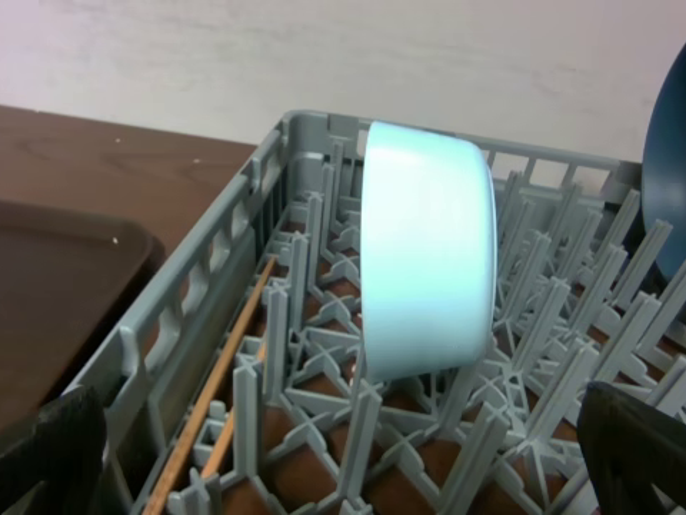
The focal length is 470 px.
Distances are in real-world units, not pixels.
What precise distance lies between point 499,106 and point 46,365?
1.720 ft

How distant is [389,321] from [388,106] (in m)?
0.46

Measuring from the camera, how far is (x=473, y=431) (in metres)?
0.20

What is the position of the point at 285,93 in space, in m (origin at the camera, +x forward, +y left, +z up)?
(0.579, 0.072, 0.205)

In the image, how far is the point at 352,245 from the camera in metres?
0.43

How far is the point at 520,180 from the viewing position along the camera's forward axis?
0.45m

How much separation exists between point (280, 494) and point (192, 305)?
11.2cm

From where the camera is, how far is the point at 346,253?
0.42 meters

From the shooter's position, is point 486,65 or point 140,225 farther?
point 486,65

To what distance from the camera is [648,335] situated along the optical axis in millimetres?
347

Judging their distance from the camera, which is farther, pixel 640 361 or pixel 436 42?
pixel 436 42

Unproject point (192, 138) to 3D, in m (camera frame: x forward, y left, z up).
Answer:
(0.614, 0.200, 0.159)

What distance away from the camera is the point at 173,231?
43.3cm

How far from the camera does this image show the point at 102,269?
0.37 metres

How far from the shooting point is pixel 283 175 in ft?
1.43

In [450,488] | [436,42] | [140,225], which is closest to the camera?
[450,488]

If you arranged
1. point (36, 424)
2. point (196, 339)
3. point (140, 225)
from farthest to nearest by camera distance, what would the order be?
1. point (140, 225)
2. point (196, 339)
3. point (36, 424)

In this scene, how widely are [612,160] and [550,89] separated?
0.483ft

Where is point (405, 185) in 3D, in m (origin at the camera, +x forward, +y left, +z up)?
(0.162, -0.022, 0.025)

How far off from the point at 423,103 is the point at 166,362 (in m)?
0.45

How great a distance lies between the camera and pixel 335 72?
1.830 feet

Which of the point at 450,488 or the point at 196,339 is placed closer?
the point at 450,488

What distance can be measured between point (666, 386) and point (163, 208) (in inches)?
16.99
